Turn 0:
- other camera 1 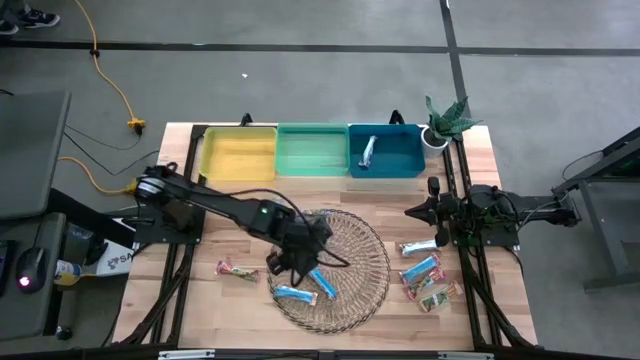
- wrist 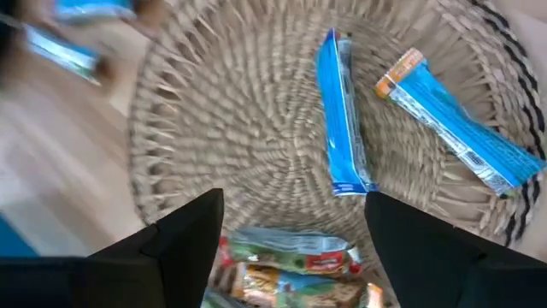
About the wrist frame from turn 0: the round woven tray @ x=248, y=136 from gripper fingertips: 16.4 centimetres.
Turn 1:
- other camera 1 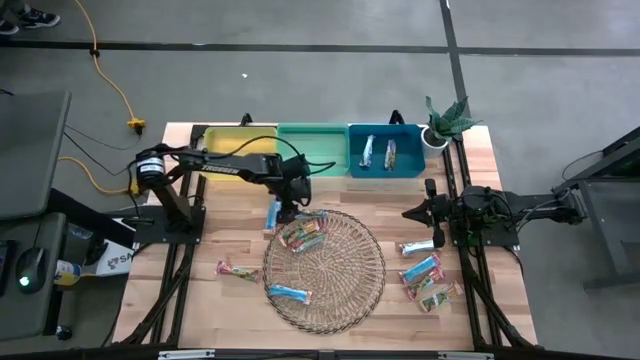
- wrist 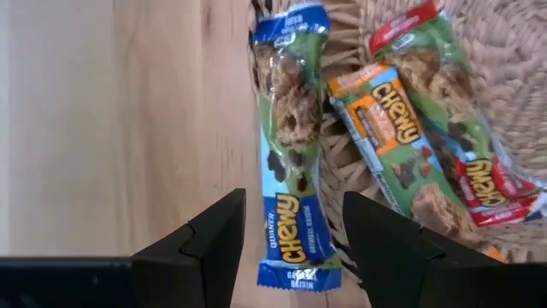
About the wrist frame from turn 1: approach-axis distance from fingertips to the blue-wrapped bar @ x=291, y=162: 2.7 centimetres.
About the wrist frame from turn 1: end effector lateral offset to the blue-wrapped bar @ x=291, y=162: Left: 0.3 centimetres.
